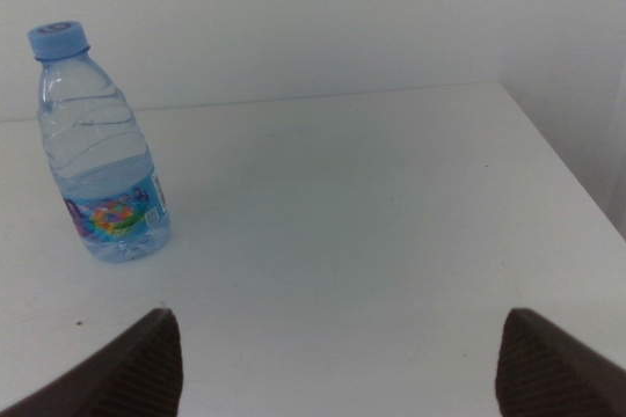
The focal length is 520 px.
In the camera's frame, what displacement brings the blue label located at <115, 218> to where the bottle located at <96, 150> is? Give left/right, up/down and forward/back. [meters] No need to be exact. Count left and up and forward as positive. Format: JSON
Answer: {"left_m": 0.00, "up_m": 0.04, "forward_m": -0.02}
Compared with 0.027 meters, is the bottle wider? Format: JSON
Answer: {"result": true}
